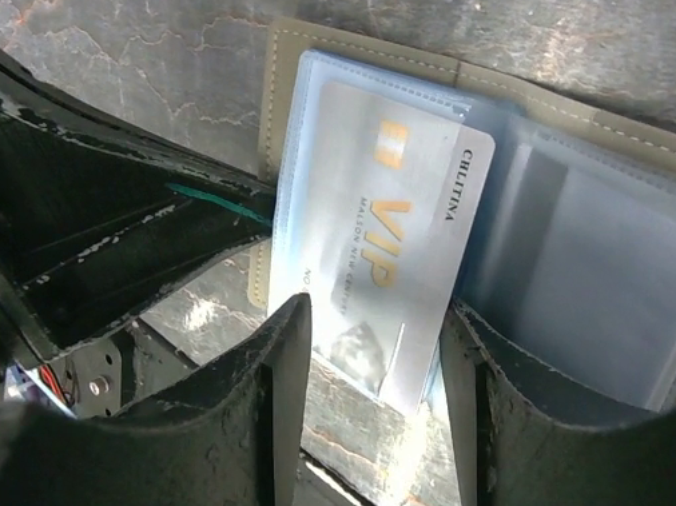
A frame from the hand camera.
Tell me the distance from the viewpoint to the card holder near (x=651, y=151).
Roughly 12 centimeters.
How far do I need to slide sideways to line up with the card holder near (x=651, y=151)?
Right: 6 centimeters.
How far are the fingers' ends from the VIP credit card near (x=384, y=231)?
Roughly 2 centimeters.
